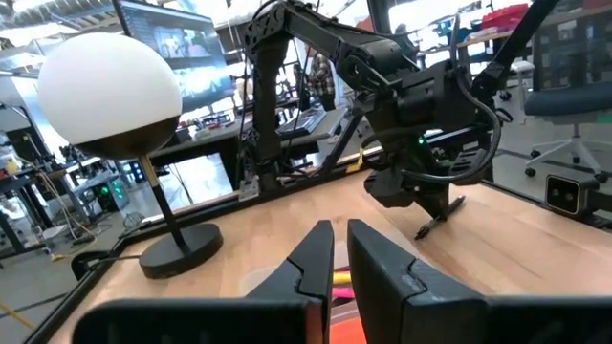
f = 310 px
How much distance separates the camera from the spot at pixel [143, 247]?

The spot at pixel [143, 247] sits about 26.8 in away.

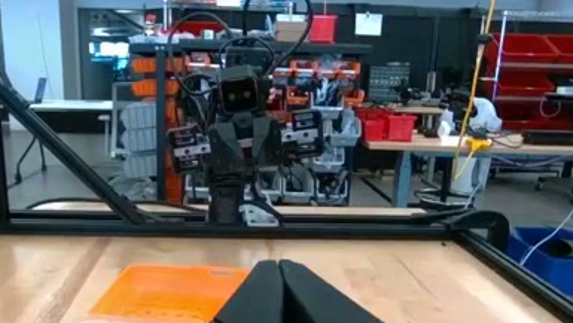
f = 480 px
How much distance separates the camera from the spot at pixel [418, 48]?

The spot at pixel [418, 48] sits about 161.9 in away.

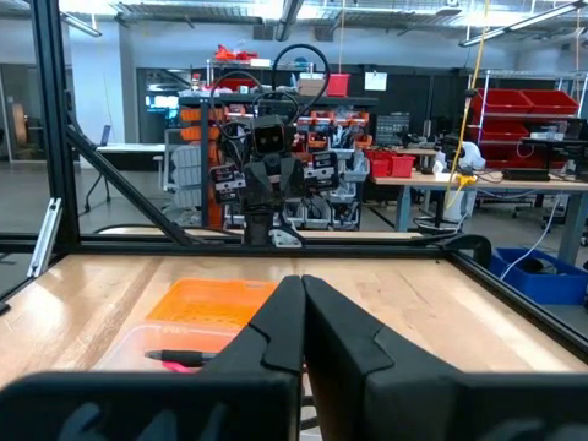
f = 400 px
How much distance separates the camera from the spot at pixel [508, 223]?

The spot at pixel [508, 223] sits about 144.6 in away.

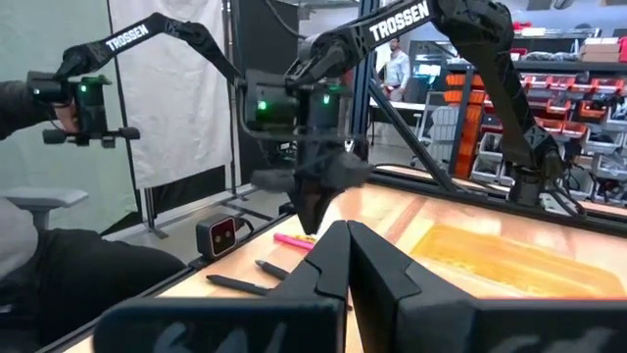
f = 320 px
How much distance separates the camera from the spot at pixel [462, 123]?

The spot at pixel [462, 123] sits about 86.6 in away.

